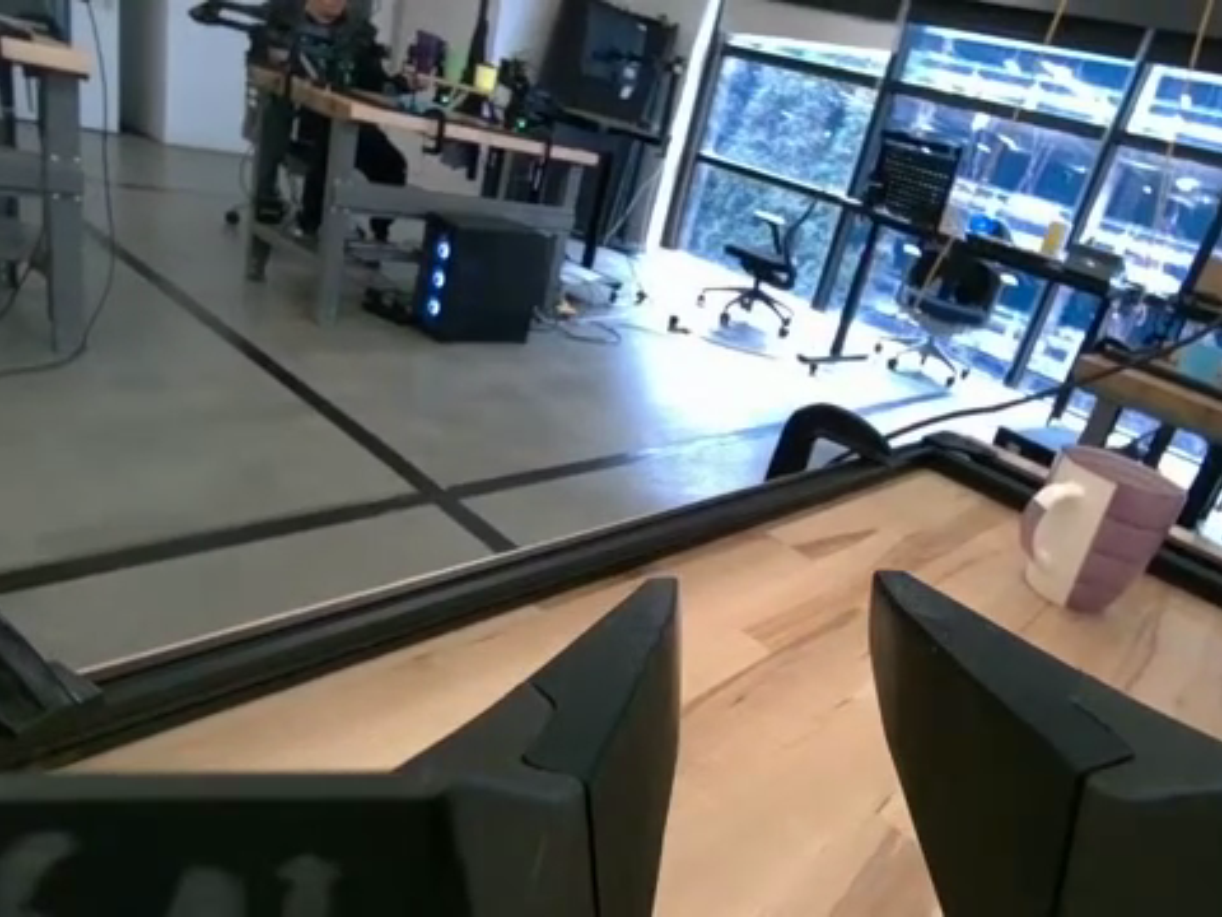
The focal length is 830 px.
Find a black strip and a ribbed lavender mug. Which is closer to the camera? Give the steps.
Black strip: pixel (357, 431), depth ≈ 236.4 cm
Ribbed lavender mug: pixel (1098, 520), depth ≈ 55.4 cm
Compare the depths: 55.4 < 236.4
Closer: ribbed lavender mug
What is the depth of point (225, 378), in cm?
246.7
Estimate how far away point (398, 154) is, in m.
3.12
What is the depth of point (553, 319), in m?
3.88
